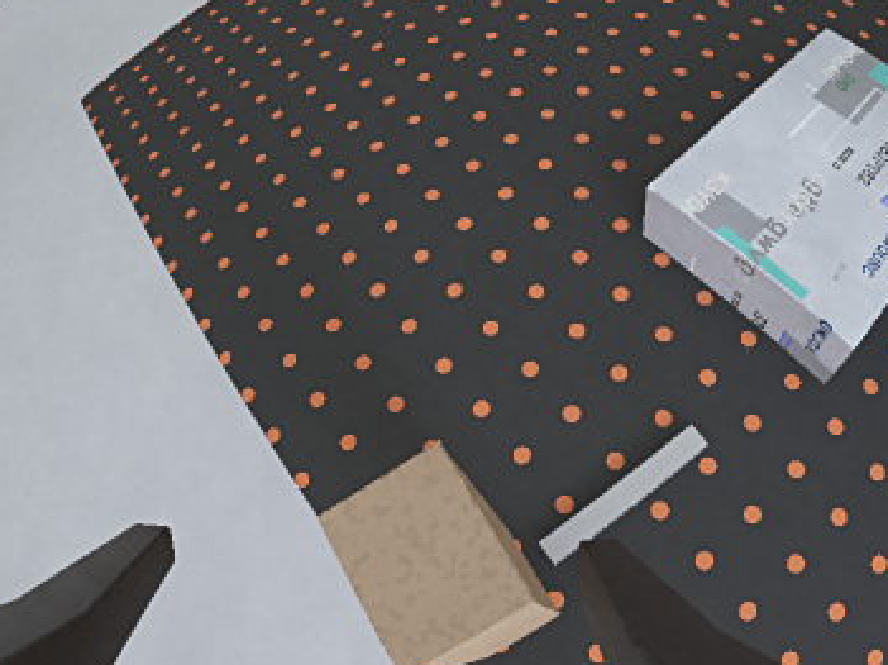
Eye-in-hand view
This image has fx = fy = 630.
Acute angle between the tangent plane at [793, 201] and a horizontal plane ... 0°
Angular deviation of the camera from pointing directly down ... 29°
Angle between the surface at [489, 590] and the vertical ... 90°
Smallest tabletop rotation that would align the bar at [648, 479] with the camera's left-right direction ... 34°
